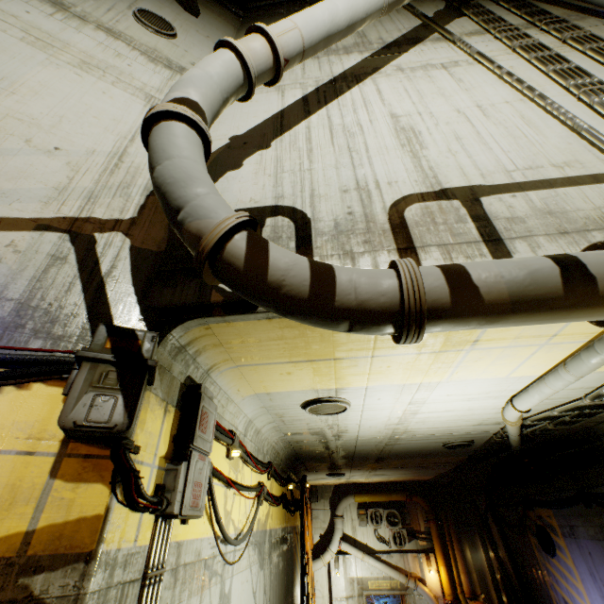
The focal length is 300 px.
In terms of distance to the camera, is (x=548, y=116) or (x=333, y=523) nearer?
(x=548, y=116)

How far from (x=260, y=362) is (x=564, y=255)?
10.4ft

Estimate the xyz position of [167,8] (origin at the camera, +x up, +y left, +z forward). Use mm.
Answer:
(6860, 3138, 7047)

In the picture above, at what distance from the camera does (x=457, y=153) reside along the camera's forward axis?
3.95 m

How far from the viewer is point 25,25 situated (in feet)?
14.2

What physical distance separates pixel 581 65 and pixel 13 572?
9021 millimetres

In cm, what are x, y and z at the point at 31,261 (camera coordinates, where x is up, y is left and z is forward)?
(36, 242, 270)

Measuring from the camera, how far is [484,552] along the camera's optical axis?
542 inches

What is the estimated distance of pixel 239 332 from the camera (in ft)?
10.6

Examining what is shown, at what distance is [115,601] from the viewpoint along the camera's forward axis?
2.08 m

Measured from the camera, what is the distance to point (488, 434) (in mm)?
7723

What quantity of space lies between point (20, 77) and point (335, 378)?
18.5 feet

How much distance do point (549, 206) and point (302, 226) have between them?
2.64 m

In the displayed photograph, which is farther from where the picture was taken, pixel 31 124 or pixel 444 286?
pixel 31 124

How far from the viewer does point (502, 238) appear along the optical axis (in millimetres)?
3014

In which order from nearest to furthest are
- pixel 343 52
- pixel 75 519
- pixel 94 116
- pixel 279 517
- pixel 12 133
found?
1. pixel 75 519
2. pixel 12 133
3. pixel 94 116
4. pixel 343 52
5. pixel 279 517

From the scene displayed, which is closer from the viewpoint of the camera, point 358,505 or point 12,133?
point 12,133

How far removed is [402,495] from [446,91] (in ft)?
59.4

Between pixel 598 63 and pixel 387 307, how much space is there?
658 centimetres

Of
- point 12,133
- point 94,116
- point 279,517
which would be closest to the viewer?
point 12,133

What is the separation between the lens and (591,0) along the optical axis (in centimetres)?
602

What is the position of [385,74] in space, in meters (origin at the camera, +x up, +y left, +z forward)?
(4.30, -1.58, 5.70)

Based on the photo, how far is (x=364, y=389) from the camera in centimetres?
477
